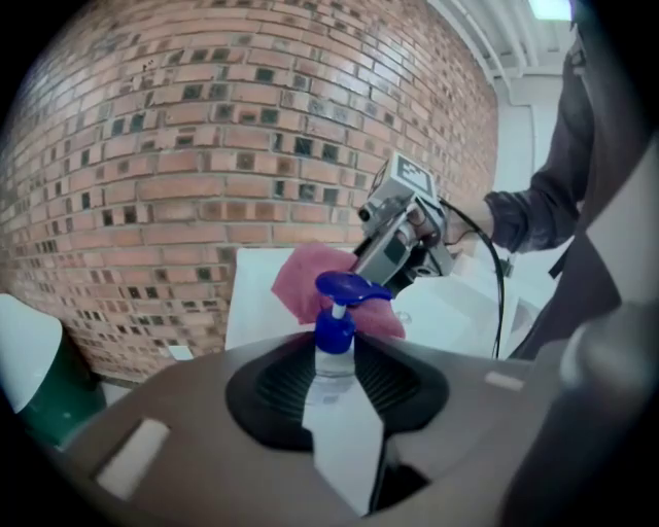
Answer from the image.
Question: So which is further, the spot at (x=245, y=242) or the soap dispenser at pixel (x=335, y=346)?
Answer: the spot at (x=245, y=242)

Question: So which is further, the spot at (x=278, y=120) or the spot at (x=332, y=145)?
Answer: the spot at (x=332, y=145)

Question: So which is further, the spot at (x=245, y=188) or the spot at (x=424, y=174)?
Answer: the spot at (x=245, y=188)

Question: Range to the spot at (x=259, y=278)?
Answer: ~357 millimetres

